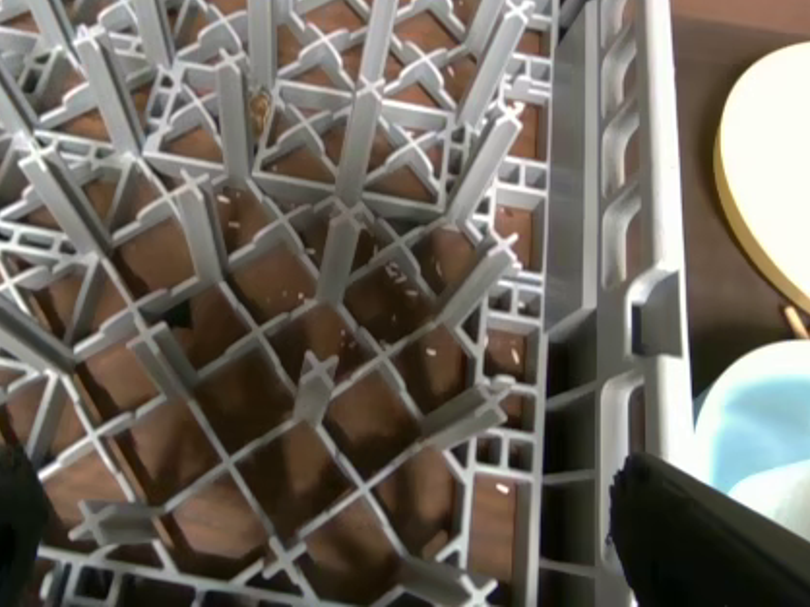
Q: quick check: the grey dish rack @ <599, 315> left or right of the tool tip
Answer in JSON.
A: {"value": "right"}
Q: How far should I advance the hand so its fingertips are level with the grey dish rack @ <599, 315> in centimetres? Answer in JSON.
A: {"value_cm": 13.2}
